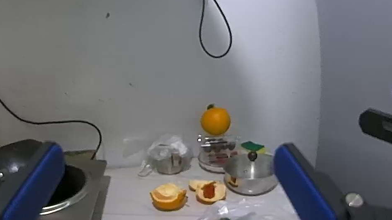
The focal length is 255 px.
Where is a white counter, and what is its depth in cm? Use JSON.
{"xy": [127, 204], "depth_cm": 62.5}
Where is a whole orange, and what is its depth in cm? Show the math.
Position in the image: (215, 121)
Opposite edges: (201, 115), (230, 127)
Size in pixels = √((230 − 201)² + (127 − 115)²) = 31 px
True size ≈ 9.6 cm
Depth = focal length × true size / size in pixels = 255 × 9.6 / 31 = 79.0 cm
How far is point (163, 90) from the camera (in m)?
0.88
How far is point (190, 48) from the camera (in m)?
0.89
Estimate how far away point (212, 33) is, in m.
0.90
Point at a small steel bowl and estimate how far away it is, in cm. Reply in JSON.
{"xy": [252, 173], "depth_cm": 62.8}
